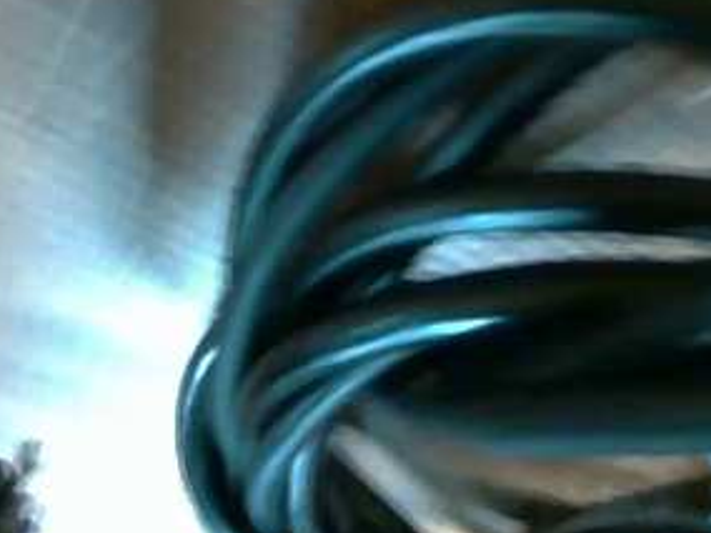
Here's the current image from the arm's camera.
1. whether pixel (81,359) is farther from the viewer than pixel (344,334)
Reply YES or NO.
YES
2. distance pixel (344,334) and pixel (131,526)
106 mm
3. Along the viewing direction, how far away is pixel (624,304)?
73 mm
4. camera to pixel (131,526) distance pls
166 mm
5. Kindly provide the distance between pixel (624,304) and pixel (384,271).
24 mm
